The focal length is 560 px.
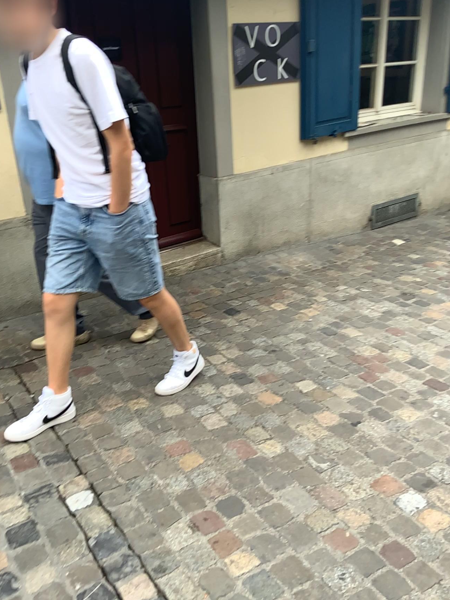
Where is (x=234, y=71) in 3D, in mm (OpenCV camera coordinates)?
(62, -1535, 3707)

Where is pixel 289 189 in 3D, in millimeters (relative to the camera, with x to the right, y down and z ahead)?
(508, -879, 4404)

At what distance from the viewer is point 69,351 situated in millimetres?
2297

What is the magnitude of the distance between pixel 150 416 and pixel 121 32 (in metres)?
2.36

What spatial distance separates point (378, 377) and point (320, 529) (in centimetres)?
104

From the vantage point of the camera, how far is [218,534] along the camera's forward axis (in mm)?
1737

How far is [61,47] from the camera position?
5.72 feet

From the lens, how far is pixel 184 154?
12.6 ft

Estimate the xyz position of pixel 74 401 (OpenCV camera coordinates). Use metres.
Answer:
(-0.66, 0.44, 2.45)

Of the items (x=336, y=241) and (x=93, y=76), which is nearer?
(x=93, y=76)

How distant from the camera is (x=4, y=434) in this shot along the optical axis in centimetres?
217

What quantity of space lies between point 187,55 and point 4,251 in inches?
69.0

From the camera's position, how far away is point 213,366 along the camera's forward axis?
2.74 metres

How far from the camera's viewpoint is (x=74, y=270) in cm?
211

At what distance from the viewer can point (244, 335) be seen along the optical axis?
307cm

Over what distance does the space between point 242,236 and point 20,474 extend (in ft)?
8.53

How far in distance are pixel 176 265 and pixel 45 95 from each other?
225 centimetres

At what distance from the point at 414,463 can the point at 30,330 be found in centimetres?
208

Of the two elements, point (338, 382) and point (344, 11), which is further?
point (344, 11)

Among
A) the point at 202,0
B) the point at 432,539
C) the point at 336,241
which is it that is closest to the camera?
the point at 432,539

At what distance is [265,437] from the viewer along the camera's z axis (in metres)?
2.22

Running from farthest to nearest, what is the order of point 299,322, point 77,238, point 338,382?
point 299,322, point 338,382, point 77,238
